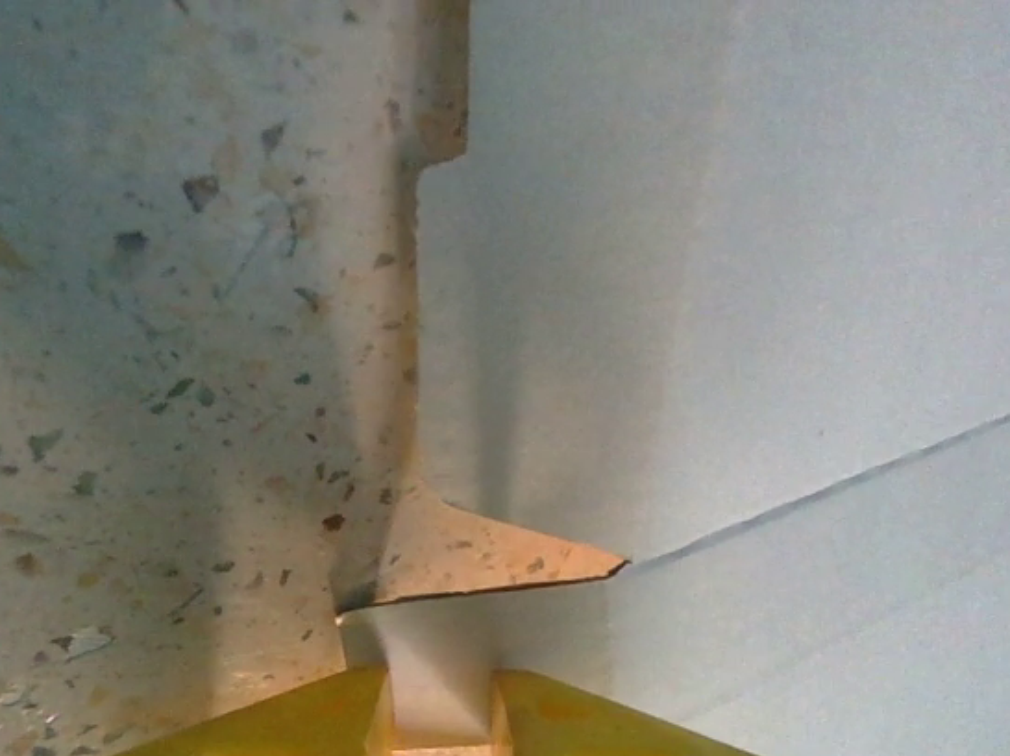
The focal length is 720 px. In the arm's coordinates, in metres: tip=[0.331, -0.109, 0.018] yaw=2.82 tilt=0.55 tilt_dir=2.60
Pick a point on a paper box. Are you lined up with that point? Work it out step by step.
Paper box: pixel (727, 278)
Spot straight below the gripper: (418, 674)
Error right in the picture ≈ 0.046 m
Error up in the picture ≈ 0.048 m
Picture right, in the arm's axes = (cos(yaw), sin(yaw)) = (cos(2.82), sin(2.82)) = (-0.949, 0.316)
Picture up, in the arm's axes = (-sin(yaw), cos(yaw)) = (-0.316, -0.949)
Move = error right × picture right + error up × picture up = 0.046 × (-0.949, 0.316) + 0.048 × (-0.316, -0.949) = (-0.059, -0.031) m
Goal = tip + move = (0.331, -0.109) + (-0.059, -0.031) = (0.272, -0.140) m
Length of the move = √((-0.059)² + (-0.031)²) = 0.067 m
Lined up (within 0.02 m)? 0.067 ≥ 0.02, so no
